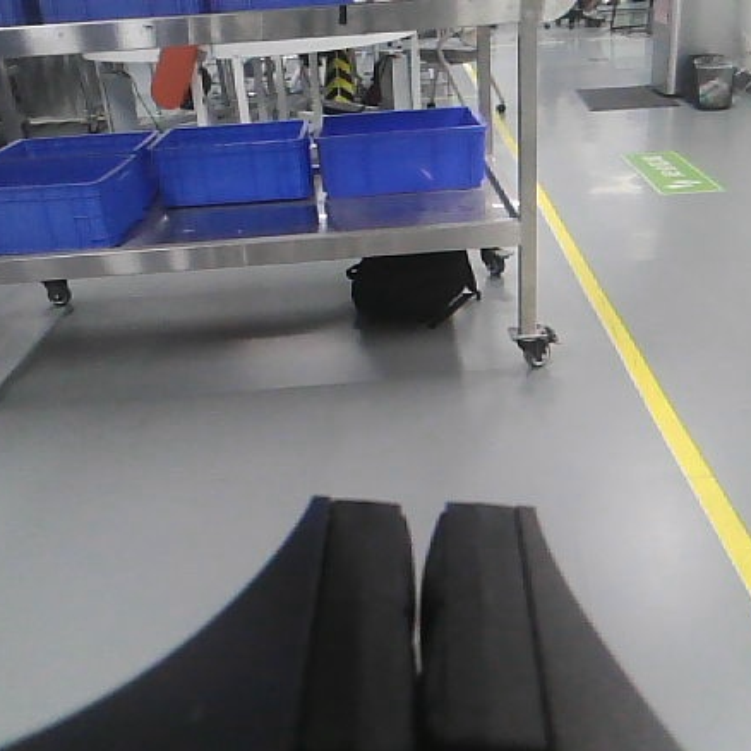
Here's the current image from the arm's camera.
Prompt: Determine the length of the blue crate @ (247, 162). [metres] Reply in plain English.
Response: 0.40 metres end to end.

Prompt: How far away from the viewer does the blue crate @ (247, 162) sit in metres? Reply in plain English.
Response: 2.24 metres or so.

